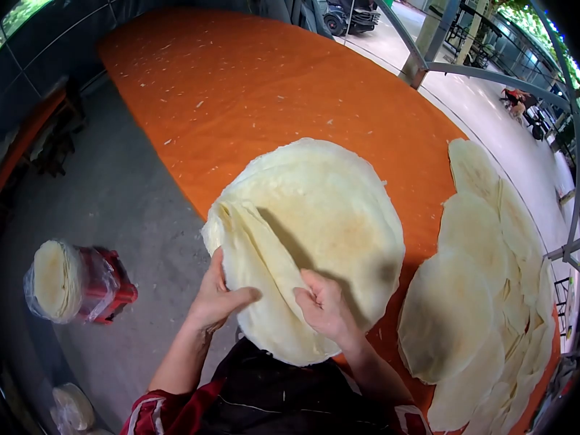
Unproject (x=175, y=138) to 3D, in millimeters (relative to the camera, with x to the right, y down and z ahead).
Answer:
(-345, -244, 586)

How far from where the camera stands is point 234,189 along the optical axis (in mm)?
435

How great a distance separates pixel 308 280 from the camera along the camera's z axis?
11.12 inches

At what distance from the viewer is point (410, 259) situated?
1.727 feet

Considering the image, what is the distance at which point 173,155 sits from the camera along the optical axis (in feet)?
1.849

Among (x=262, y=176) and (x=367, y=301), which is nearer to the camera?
(x=367, y=301)

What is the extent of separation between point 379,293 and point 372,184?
23.7 centimetres

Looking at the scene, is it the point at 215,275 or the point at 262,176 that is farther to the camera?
the point at 262,176

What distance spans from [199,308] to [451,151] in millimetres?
929

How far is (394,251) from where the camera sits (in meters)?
0.421

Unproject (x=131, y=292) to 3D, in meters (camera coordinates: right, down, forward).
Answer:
(-1.028, 0.491, 1.122)

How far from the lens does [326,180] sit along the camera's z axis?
1.513 ft

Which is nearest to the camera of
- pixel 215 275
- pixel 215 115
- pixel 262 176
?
pixel 215 275

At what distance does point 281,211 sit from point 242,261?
174 millimetres

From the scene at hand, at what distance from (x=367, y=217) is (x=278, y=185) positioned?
19.7 centimetres

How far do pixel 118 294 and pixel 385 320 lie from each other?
1515 millimetres

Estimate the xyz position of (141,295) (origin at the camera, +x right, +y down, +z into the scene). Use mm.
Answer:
(-942, 503, 1131)

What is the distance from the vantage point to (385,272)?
400mm

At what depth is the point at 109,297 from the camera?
90.8cm

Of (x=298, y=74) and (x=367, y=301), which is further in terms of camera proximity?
(x=298, y=74)

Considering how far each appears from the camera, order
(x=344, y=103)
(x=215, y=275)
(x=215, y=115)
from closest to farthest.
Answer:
(x=215, y=275) → (x=215, y=115) → (x=344, y=103)

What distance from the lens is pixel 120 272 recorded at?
44.60 inches

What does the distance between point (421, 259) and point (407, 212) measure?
0.136 m
